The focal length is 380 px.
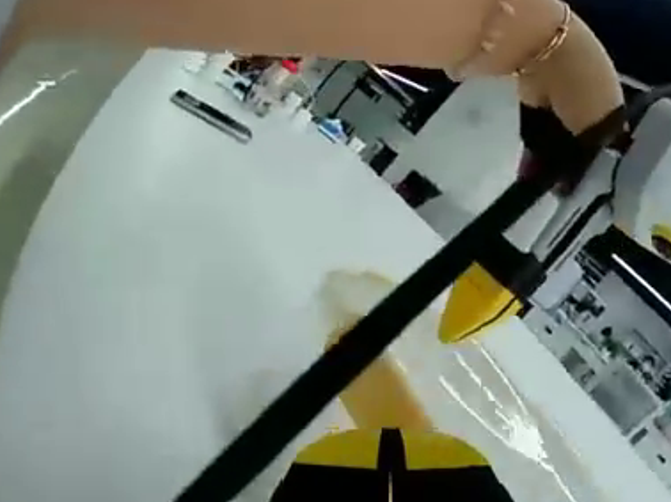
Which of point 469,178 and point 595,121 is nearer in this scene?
point 595,121

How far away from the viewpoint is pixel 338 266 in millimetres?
428

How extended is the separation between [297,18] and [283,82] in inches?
31.10

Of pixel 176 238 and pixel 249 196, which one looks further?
pixel 249 196

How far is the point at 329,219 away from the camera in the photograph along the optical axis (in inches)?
22.29

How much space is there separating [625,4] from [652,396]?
2.678 metres

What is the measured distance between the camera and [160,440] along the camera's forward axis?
0.126 meters

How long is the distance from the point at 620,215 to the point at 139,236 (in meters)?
0.295

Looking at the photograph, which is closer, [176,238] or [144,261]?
[144,261]

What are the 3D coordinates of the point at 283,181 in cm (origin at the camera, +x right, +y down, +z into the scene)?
(-8.2, -10.6, 57.2)

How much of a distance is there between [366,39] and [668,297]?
5.445 m

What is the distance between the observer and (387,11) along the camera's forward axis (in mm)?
134

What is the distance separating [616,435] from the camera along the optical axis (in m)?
0.665

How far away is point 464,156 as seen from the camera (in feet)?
10.288

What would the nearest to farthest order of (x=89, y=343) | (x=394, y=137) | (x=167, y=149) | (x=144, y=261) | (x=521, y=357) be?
(x=89, y=343) → (x=144, y=261) → (x=167, y=149) → (x=521, y=357) → (x=394, y=137)

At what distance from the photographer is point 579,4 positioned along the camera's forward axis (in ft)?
6.735

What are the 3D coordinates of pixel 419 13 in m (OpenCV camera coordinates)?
(0.033, -0.104, 0.136)

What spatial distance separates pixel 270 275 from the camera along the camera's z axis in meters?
0.307

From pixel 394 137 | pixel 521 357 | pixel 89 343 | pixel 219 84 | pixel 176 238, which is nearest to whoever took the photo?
pixel 89 343

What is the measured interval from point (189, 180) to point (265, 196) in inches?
5.10

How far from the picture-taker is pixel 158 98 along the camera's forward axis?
48.5cm

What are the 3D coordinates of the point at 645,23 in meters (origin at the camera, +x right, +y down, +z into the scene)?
(2.140, -1.712, 1.631)

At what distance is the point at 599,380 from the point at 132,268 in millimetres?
2341
